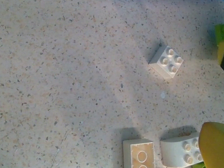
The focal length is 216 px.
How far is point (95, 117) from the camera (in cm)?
26.2
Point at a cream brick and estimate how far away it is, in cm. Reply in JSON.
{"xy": [139, 162], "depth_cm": 24.7}
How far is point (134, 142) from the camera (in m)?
0.256
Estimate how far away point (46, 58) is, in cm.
25.4
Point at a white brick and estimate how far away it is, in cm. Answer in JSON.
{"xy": [167, 62], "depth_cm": 27.9}
